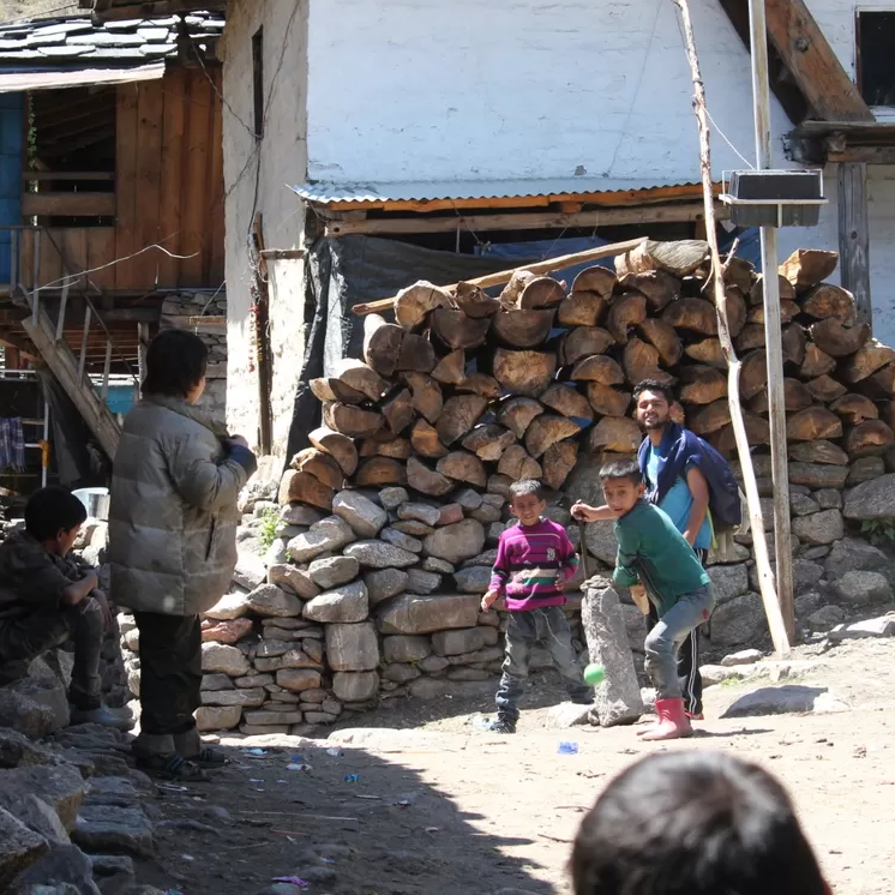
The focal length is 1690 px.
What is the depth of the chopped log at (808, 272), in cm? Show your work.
Edge pixels: (779, 268), (836, 268)
Real size: about 36.3 cm
Size in pixels = 836 - 779 = 57 px
Depth = focal length * real size / size in pixels = 1690 * 36.3 / 57 = 1076.3 cm
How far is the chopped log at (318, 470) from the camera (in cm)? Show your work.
Edge pixels: (295, 454), (345, 482)
Real size: about 36.5 cm
Size in pixels = sqrt((345 - 295)^2 + (482 - 454)^2) = 57 px
Depth = focal length * real size / size in pixels = 1690 * 36.5 / 57 = 1082.2 cm
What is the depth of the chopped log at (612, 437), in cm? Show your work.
Edge pixels: (589, 435), (641, 435)
Real size: about 32.8 cm
Size in pixels = 641 - 589 = 52 px
Depth = focal length * real size / size in pixels = 1690 * 32.8 / 52 = 1066.0 cm
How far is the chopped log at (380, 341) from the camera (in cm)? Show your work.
Edge pixels: (382, 317), (382, 375)
Real size: about 35.9 cm
Size in pixels = 375 - 317 = 58 px
Depth = focal length * real size / size in pixels = 1690 * 35.9 / 58 = 1046.1 cm
